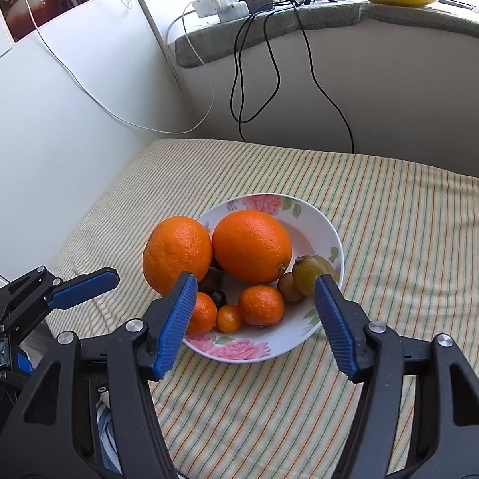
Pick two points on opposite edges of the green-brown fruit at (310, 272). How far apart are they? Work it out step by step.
Actual span ≈ 3.2 cm
Edges: (293, 282), (330, 263)
Apparent span = √((330 − 293)² + (282 − 263)²) = 42 px
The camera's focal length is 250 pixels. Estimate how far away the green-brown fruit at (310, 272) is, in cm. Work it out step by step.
Depth = focal length × actual span / apparent span = 250 × 3.2 / 42 = 19.0 cm
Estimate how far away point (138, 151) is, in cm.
52.0
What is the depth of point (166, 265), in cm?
18.1
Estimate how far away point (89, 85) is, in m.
0.368
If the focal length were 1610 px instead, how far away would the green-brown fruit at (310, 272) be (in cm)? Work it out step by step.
Depth = focal length × actual span / apparent span = 1610 × 3.2 / 42 = 122.7 cm
